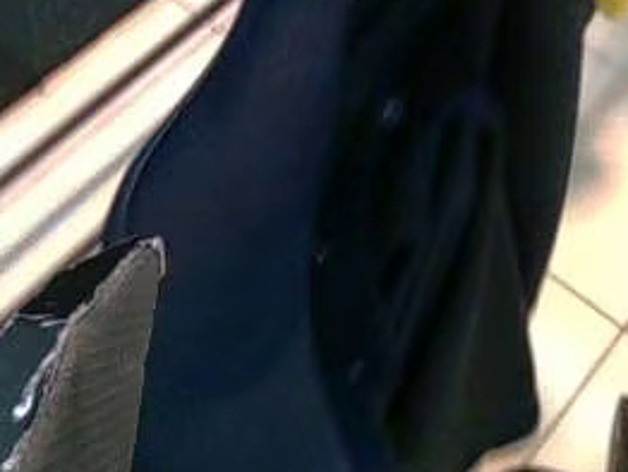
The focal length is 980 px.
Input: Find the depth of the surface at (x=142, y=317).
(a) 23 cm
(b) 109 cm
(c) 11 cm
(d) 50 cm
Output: c
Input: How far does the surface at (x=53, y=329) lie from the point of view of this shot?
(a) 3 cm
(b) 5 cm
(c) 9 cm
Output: c
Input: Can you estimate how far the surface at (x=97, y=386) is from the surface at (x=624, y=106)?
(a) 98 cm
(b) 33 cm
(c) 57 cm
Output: a
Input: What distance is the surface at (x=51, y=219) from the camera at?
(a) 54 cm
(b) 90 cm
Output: b
